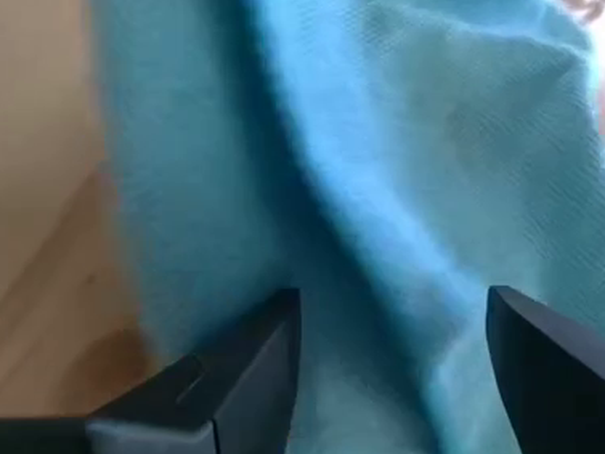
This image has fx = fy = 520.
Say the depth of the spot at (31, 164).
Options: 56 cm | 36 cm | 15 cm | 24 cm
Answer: 15 cm
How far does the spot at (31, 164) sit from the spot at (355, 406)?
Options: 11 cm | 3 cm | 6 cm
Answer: 11 cm
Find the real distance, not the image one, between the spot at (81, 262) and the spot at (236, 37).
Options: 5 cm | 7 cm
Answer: 7 cm
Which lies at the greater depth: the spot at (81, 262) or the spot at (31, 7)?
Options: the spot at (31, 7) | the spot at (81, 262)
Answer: the spot at (31, 7)
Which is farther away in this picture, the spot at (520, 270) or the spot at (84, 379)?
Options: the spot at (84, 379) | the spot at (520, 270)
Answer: the spot at (520, 270)
